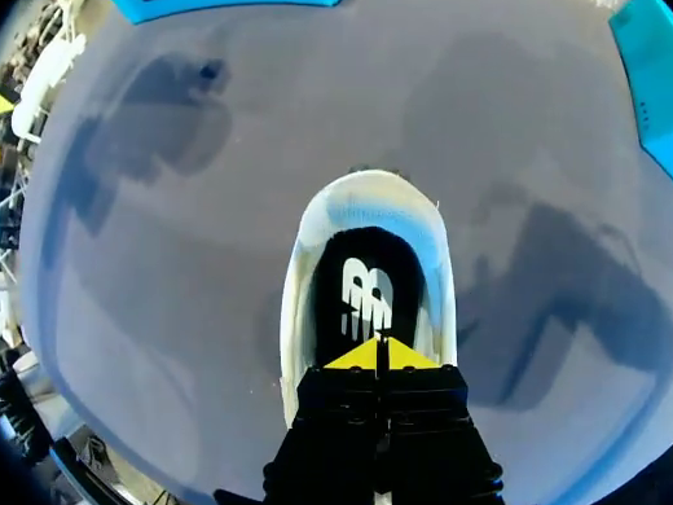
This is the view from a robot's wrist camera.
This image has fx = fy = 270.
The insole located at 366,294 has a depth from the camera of 5.8 inches.
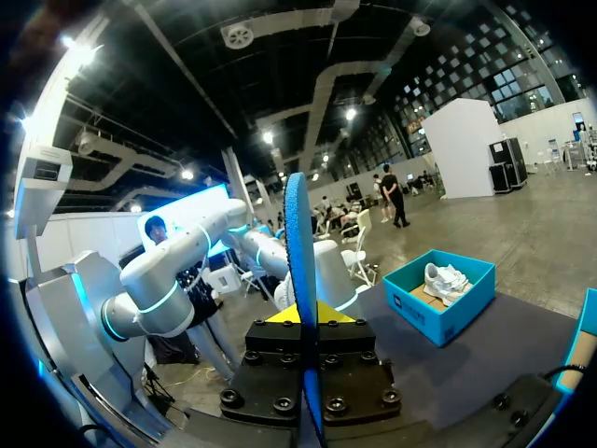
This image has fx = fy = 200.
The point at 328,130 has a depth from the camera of 257.0 inches.
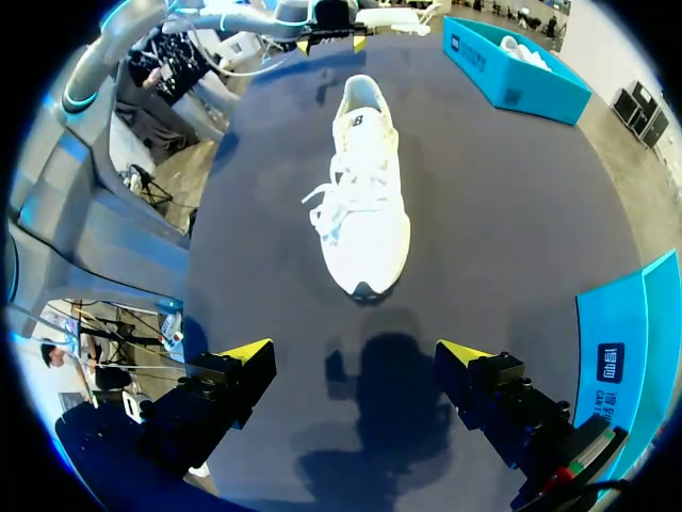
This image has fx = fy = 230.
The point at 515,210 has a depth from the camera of 10.5 inches.
